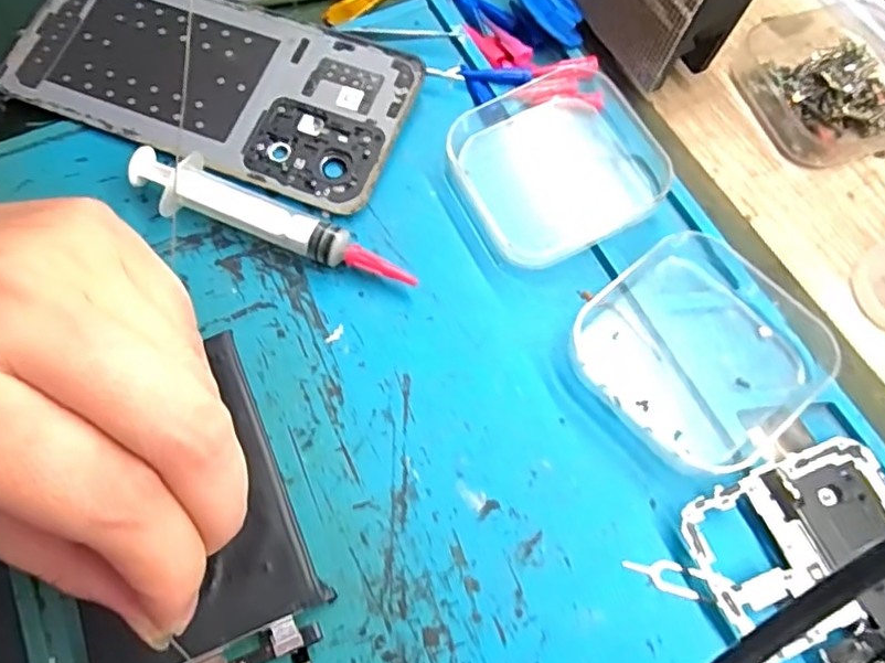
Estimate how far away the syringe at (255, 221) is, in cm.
23.1
